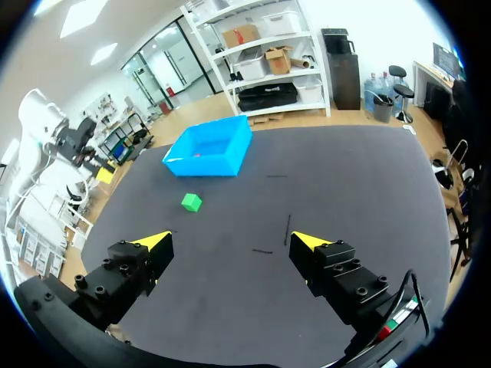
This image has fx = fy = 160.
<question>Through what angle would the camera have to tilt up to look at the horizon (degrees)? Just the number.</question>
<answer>47</answer>
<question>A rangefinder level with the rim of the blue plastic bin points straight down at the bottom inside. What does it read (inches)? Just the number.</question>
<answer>3</answer>
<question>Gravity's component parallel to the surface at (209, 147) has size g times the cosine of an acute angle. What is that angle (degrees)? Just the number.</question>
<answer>86</answer>
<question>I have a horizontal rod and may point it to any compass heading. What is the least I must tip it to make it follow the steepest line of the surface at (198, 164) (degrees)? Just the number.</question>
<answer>87</answer>
